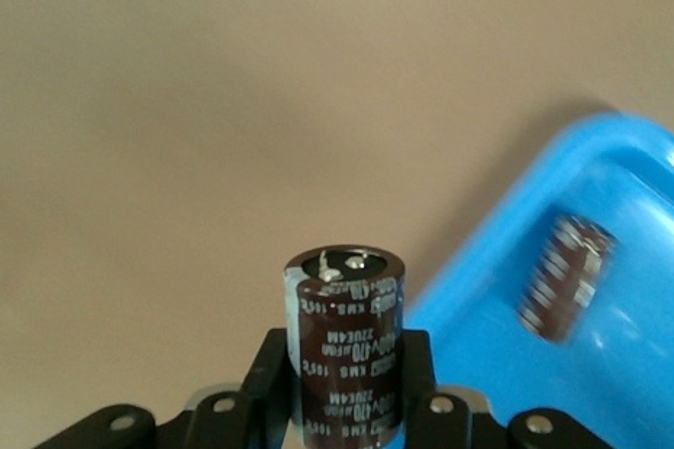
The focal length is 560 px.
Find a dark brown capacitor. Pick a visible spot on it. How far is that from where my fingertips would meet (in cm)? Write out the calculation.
Where the fingertips would meet: at (346, 382), depth ≈ 16.4 cm
Dark brown capacitor: at (342, 287), depth ≈ 12.7 cm
Forward = object depth − fingertip depth = 12.7 − 16.4 = -3.7 cm
Right of the fingertips ≈ 0.2 cm
Down from the fingertips ≈ -3.6 cm
Straight-line distance = √(forward² + right² + down²) = √((-3.7)² + 0.2² + (-3.6)²) = 5.2 cm
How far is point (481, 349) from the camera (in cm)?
31.6
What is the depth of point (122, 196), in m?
0.35
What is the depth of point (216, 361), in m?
0.35
